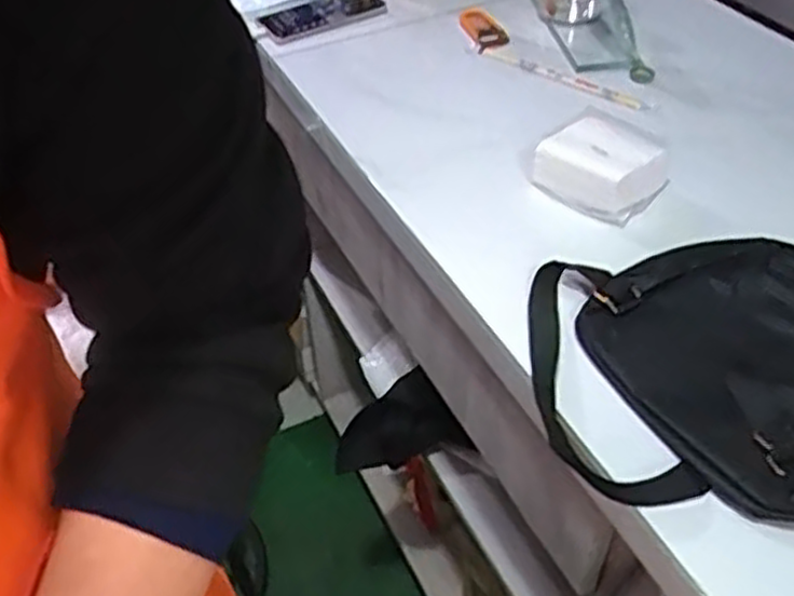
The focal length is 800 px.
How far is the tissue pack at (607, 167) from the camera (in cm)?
75.9
